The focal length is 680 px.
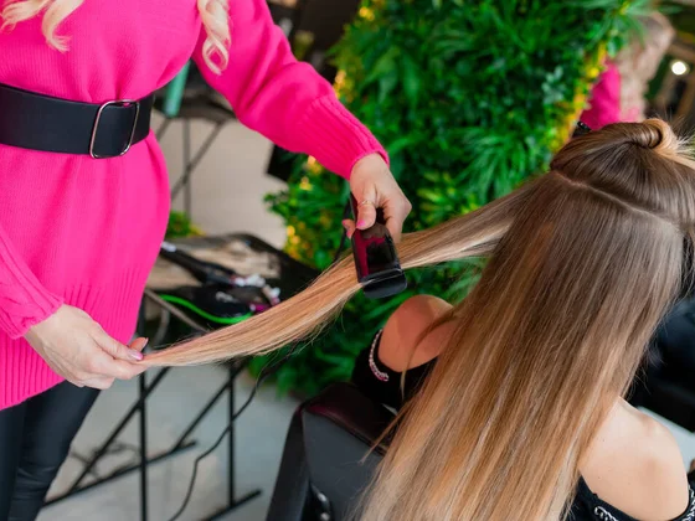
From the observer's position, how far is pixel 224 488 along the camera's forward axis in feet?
6.57

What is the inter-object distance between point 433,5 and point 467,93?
0.25 m

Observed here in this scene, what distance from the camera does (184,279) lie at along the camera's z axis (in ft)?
5.34

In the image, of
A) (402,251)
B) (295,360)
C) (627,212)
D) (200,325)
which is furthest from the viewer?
(295,360)

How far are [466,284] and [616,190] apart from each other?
0.50 m

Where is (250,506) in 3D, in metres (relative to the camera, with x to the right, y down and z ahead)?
(-0.28, 0.71, 1.96)

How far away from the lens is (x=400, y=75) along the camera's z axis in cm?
193

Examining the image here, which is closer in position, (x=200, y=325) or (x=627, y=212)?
(x=627, y=212)

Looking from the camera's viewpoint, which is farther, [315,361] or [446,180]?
[315,361]

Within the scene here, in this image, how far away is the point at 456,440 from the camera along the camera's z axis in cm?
88

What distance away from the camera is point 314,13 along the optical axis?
237cm

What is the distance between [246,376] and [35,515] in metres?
1.26

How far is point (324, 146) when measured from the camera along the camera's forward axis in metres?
1.09

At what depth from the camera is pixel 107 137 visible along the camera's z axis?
91cm

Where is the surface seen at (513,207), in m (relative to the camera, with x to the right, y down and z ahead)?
(0.22, -0.07, 0.91)

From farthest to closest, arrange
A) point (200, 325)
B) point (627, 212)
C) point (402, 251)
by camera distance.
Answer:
point (200, 325), point (402, 251), point (627, 212)

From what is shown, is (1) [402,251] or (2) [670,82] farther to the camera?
(2) [670,82]

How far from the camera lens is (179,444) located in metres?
2.09

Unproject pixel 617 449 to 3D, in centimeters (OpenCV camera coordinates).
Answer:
(35, 24, 88)

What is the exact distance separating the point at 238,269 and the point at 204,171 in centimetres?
306

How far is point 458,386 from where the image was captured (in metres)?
0.87

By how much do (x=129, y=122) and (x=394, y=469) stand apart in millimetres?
581

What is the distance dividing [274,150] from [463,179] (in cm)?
80
